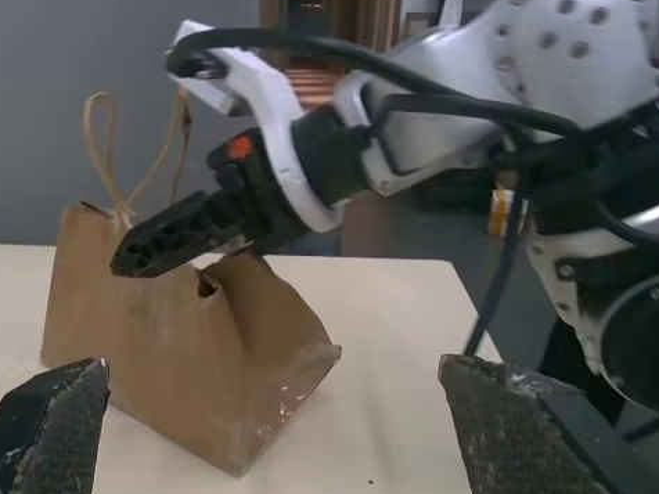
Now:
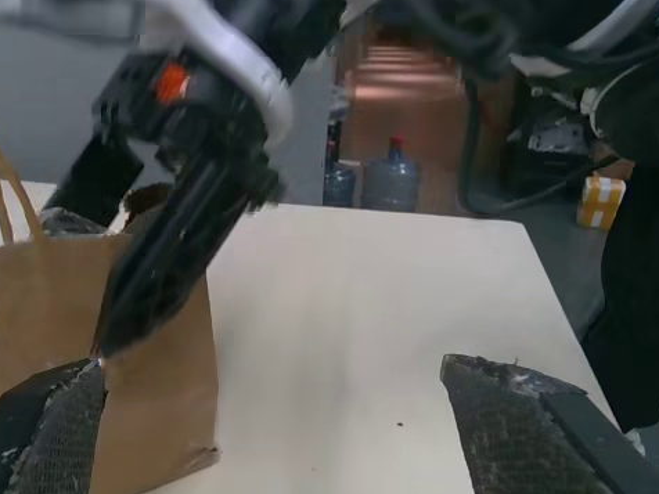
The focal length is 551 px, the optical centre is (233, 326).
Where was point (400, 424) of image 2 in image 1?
[368, 479]
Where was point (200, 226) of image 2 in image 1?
moved
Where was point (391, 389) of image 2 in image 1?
[355, 444]
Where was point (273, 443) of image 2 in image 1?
out of view
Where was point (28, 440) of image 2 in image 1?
on the gripper
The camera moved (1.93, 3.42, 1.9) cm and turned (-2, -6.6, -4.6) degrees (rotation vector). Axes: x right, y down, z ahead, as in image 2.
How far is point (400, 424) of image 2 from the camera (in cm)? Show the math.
In image 1: (368, 479)
Lens distortion: small
Corrected for the turn = (368, 479) rotated by (2, 6.6, 4.6) degrees = (423, 476)
Disparity in y = 476 − 424 = 52 px
Pixels from centre = 476 − 326 = 150 px
Depth = (focal length × move down − pixels from centre × move ahead) ÷ disparity = (551 × 3.42 − 150 × 1.9) ÷ 52 = (1884.42 − 285) ÷ 52 = 1599.42 ÷ 52 = 30.8 cm
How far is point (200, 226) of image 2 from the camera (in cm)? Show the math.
In image 1: it moved, so can't triangulate
Depth by eye ≈ 18.3 cm
